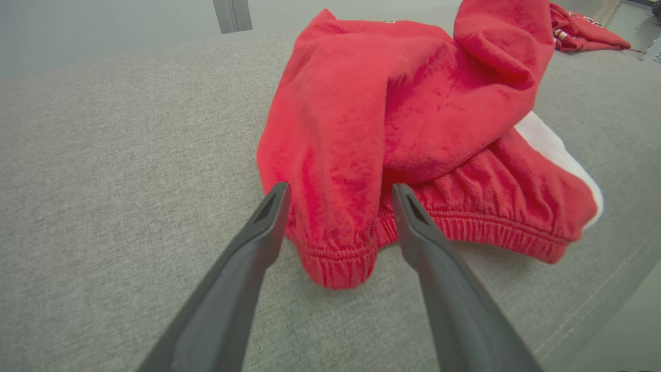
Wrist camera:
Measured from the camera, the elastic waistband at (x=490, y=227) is 13 cm away.
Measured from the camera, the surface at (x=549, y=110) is 23 cm away.
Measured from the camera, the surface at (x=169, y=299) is 12 cm away.
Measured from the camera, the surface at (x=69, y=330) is 11 cm away.
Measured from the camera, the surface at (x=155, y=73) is 25 cm away.
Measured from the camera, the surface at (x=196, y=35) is 59 cm away.
